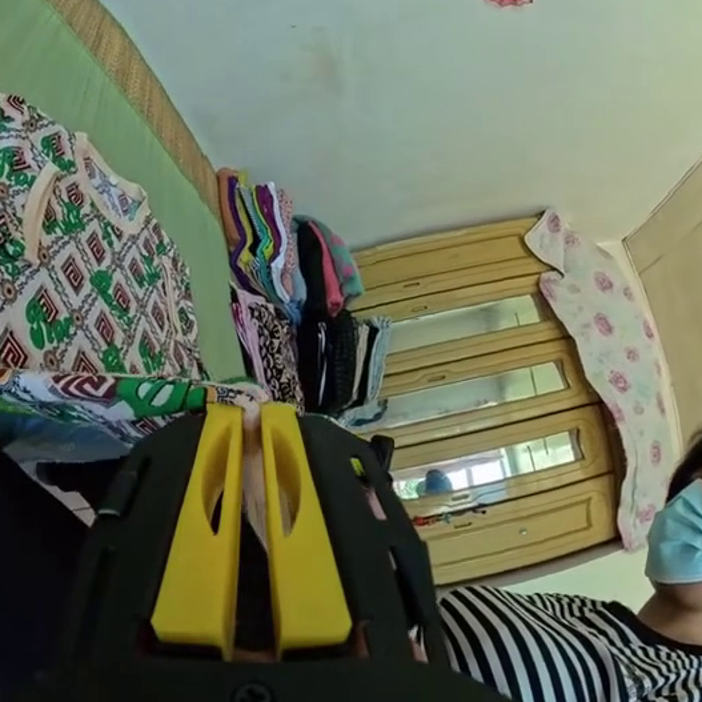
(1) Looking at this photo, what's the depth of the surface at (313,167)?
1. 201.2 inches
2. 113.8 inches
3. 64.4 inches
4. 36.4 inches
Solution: 2.
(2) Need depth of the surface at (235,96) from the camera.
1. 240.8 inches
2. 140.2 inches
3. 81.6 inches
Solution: 3.
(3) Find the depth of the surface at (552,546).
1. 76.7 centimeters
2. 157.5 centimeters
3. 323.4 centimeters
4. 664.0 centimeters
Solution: 3.
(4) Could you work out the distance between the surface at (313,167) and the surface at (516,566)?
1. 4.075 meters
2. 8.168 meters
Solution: 1.
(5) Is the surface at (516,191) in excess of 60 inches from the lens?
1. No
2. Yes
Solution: 2.
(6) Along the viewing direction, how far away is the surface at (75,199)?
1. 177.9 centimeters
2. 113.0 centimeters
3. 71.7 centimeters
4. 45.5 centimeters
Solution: 3.
